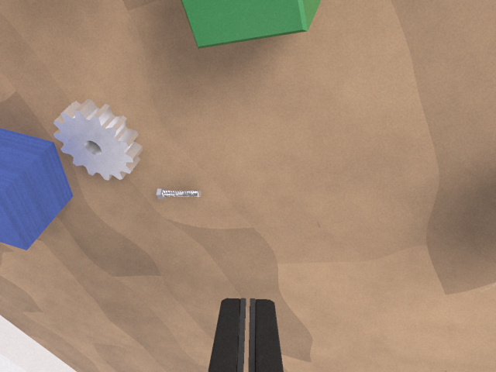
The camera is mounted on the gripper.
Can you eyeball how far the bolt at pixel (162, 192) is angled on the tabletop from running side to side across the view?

~15 deg

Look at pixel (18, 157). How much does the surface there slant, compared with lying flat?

~90 deg

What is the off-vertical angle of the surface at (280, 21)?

~90 deg

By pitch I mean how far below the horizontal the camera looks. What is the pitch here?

~44 deg

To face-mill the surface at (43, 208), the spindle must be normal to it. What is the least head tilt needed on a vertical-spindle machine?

~90 deg

